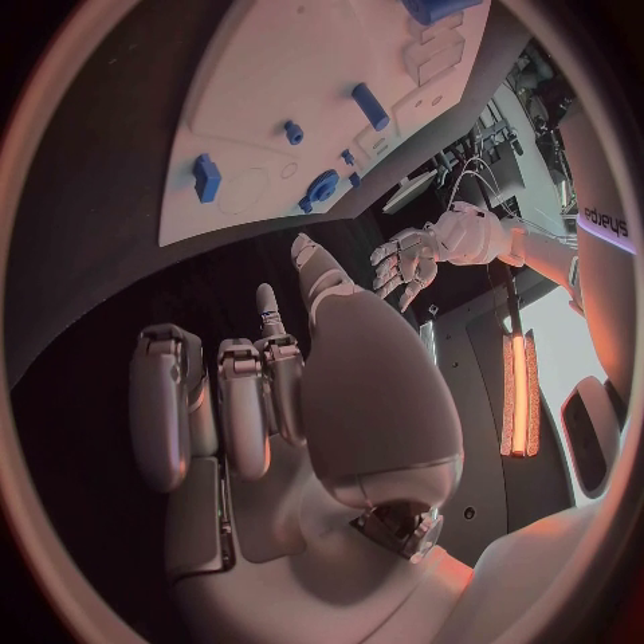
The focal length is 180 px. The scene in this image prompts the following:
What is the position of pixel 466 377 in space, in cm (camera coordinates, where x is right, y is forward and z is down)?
(165.9, 157.5, 49.4)

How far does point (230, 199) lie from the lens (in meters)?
0.172

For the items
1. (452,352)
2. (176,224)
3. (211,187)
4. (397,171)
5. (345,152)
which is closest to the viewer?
(211,187)

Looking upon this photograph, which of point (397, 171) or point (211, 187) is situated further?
point (397, 171)

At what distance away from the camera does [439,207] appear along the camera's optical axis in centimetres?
191.7

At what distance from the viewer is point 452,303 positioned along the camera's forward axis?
2.539 m

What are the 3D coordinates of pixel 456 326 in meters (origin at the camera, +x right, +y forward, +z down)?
(2.068, 2.210, 0.054)

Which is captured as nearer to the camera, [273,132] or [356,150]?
[273,132]

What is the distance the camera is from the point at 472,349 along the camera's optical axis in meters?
1.721

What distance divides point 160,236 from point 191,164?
74mm

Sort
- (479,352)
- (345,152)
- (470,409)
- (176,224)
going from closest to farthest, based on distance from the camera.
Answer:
(176,224), (345,152), (470,409), (479,352)

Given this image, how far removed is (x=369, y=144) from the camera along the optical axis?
22.8cm

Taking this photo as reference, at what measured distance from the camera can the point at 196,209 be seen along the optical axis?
14.7 cm

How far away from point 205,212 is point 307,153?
132 mm

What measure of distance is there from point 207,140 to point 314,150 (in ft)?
0.463

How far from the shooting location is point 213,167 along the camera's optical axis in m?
0.105

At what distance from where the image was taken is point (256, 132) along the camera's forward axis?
0.376 ft

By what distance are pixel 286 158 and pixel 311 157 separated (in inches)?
1.79

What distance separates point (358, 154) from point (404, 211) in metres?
2.521

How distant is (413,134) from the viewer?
27.3 centimetres

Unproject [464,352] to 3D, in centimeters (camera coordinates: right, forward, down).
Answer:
(184.1, 180.1, 29.9)

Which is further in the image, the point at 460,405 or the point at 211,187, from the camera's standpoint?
the point at 460,405

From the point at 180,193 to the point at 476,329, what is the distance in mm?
2841
